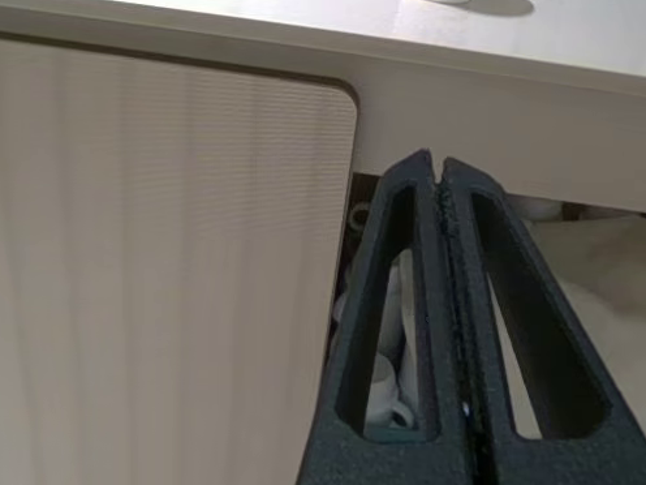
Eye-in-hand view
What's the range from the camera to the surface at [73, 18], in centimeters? 55.4 centimeters
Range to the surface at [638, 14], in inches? 25.8 inches
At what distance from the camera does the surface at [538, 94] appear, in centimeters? 56.0 centimeters
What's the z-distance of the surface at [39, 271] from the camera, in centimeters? 67.0 centimeters
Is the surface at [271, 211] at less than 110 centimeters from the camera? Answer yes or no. yes
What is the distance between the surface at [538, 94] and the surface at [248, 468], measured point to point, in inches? 16.9 inches
